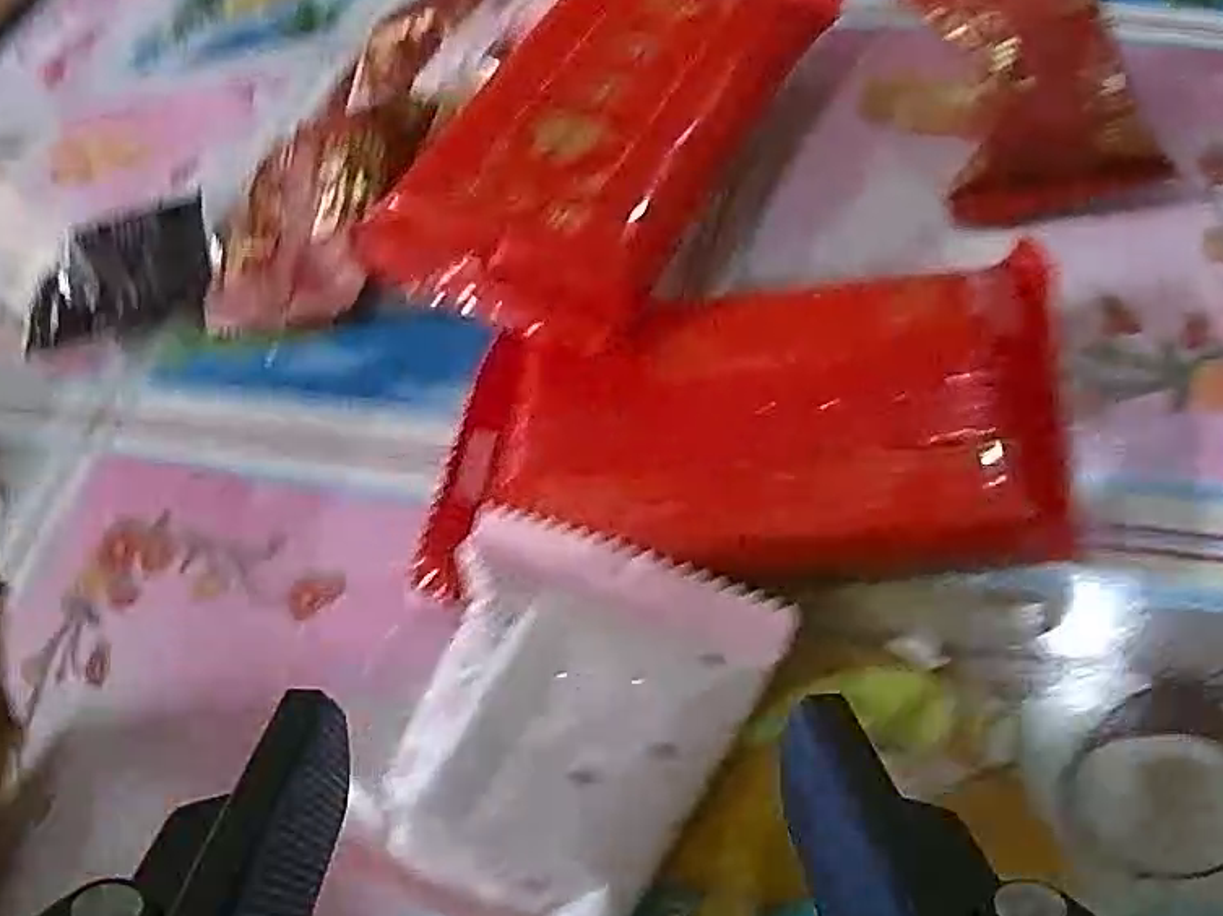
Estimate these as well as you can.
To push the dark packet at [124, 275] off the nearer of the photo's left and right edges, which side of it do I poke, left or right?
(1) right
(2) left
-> 1
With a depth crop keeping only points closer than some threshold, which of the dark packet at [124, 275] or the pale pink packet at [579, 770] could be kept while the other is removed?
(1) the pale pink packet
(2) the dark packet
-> 1
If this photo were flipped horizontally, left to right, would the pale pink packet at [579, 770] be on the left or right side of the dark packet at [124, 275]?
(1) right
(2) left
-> 2
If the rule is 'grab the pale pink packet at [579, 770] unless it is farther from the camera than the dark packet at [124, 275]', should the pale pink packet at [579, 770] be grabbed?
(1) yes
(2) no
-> 1
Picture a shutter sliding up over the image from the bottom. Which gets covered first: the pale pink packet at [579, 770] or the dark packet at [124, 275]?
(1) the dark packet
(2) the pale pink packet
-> 2
